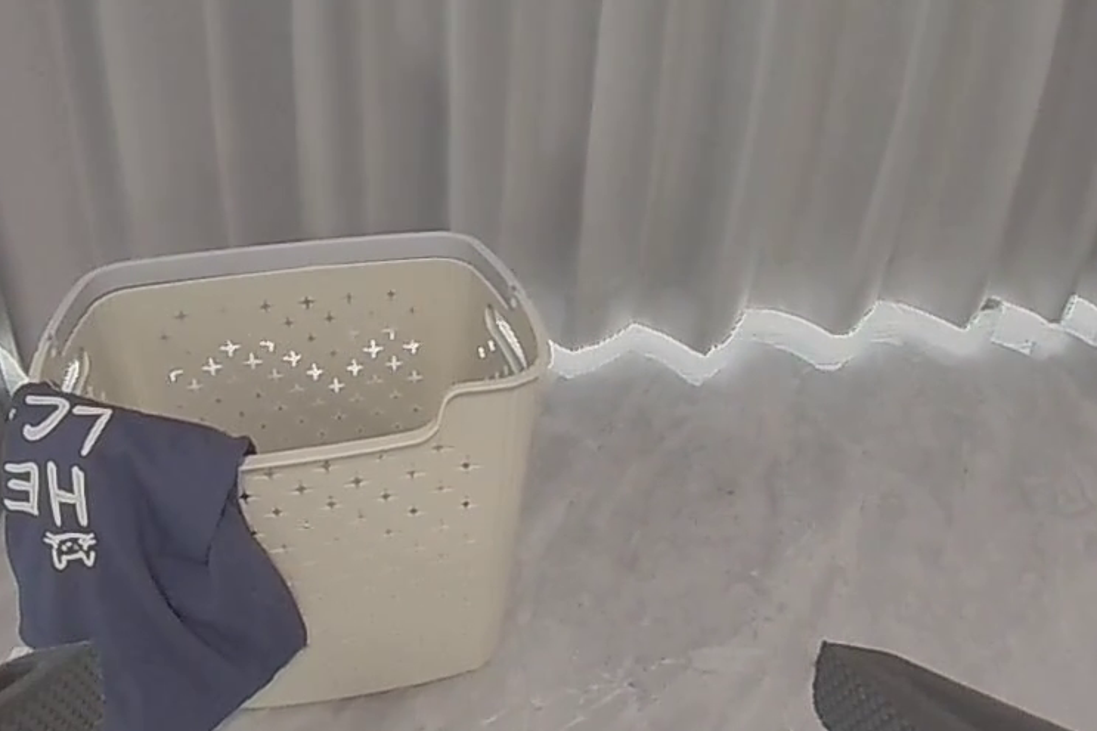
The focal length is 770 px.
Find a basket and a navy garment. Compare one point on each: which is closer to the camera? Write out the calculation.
Basket: at (383, 366), depth ≈ 76.6 cm
Navy garment: at (136, 556), depth ≈ 44.9 cm
Depths: 44.9 < 76.6
Closer: navy garment
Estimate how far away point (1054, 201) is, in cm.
106.1
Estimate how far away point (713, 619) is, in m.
0.722
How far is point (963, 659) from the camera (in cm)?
63.9
